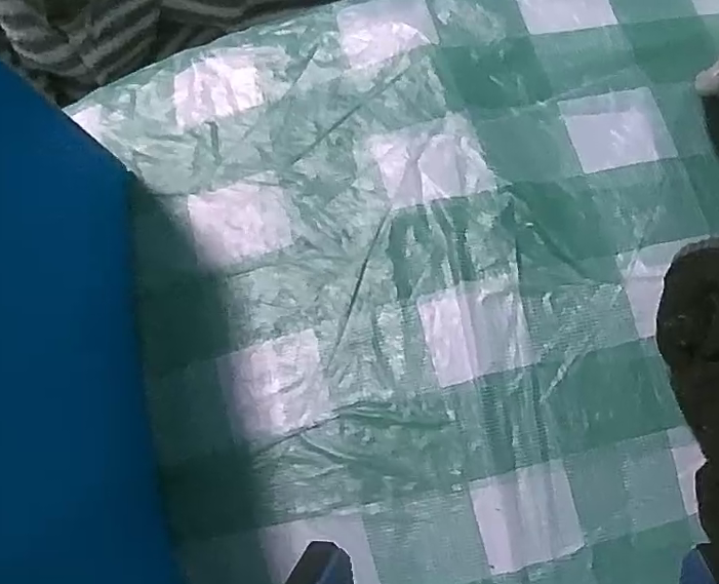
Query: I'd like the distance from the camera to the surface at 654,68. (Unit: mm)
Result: 206
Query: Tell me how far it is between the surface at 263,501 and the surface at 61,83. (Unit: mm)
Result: 347
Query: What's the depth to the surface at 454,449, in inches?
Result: 7.4
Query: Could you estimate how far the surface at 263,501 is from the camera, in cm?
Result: 19.5
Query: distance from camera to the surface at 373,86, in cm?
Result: 22.3
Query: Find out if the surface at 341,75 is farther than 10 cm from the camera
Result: Yes.
